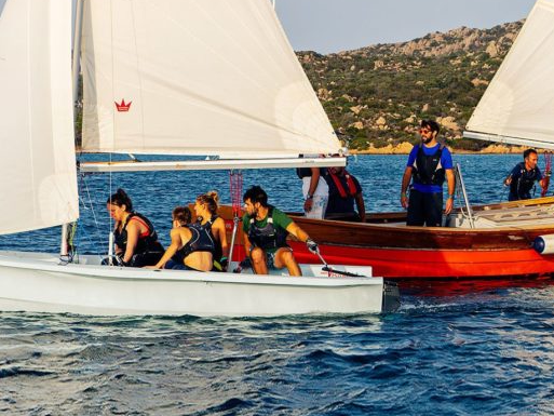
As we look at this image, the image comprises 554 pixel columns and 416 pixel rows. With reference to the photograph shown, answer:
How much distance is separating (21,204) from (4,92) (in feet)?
5.32

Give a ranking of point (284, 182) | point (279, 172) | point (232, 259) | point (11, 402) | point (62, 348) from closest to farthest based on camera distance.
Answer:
1. point (11, 402)
2. point (62, 348)
3. point (232, 259)
4. point (284, 182)
5. point (279, 172)

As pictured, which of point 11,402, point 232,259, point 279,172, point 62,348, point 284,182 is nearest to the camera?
point 11,402

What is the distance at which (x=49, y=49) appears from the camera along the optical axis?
15778 millimetres

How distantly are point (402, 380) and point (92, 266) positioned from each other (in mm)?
5030

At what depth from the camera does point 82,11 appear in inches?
639

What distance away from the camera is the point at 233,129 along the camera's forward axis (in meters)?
16.9

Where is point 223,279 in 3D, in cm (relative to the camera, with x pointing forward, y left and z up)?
(1565, 76, -101)

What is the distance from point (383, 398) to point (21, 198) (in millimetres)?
6341

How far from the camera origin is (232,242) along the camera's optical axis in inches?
624

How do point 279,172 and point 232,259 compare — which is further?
point 279,172

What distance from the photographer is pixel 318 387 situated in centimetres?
1281

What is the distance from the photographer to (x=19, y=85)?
620 inches

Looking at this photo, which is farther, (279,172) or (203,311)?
(279,172)

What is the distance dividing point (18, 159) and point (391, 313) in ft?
19.7

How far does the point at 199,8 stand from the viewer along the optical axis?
654 inches

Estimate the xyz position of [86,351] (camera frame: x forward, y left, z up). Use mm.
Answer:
(14288, 2441, -1842)

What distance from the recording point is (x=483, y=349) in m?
14.8

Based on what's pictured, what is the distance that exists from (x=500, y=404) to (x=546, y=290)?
7.78 m

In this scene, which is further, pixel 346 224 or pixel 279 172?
pixel 279 172

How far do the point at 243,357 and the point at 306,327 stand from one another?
193cm

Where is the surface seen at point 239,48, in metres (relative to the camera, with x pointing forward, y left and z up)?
(16.77, 0.58, 2.44)

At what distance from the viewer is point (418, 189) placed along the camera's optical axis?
19.9m
